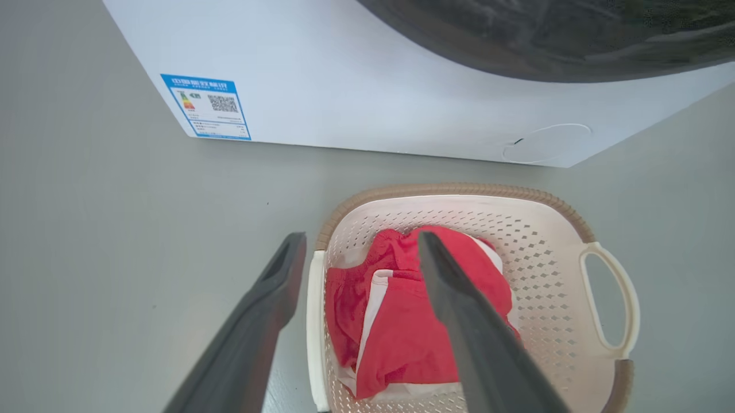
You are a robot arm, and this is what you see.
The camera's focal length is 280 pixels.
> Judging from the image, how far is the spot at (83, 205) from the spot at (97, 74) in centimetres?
22.0
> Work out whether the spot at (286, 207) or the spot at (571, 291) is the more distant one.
spot at (286, 207)
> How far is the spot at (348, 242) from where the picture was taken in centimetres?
31.7
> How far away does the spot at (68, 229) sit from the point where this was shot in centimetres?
33.6
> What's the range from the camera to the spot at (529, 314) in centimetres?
33.9
